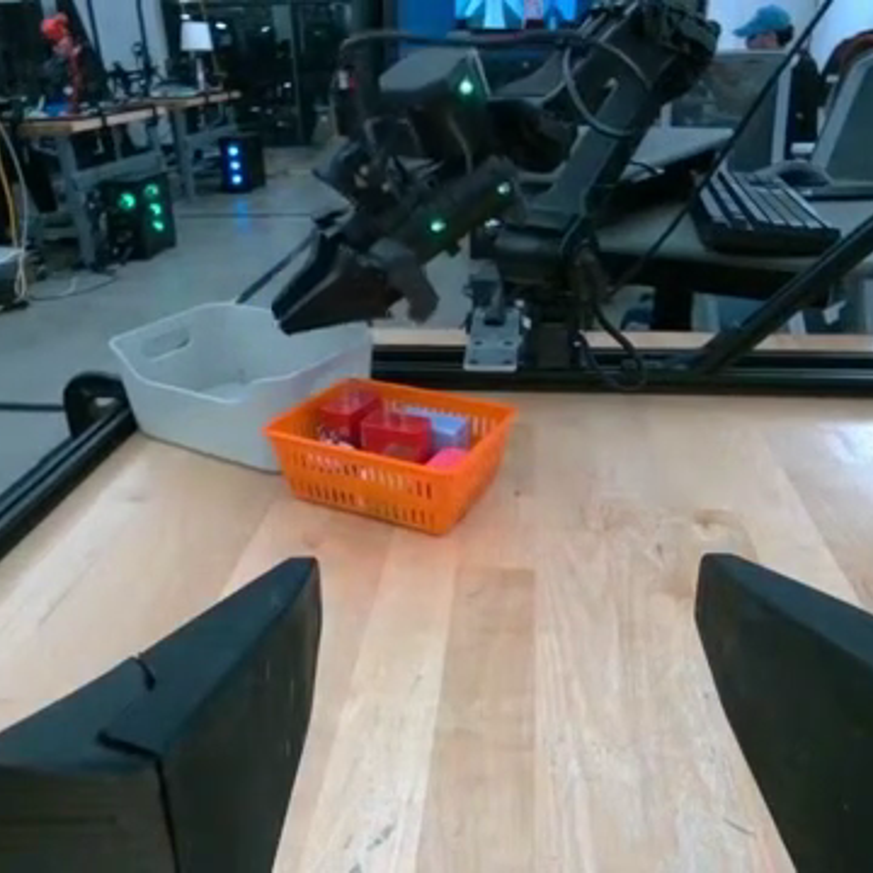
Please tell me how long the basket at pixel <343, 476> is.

161 mm.

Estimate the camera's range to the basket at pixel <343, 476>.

535 mm.

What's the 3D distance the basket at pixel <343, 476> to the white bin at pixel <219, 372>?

288 mm.

